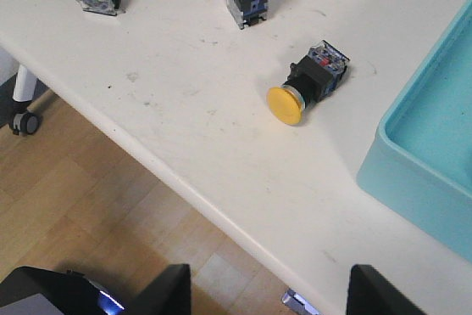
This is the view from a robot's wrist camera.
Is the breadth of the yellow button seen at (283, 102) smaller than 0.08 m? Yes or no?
Yes
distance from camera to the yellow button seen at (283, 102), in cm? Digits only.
37
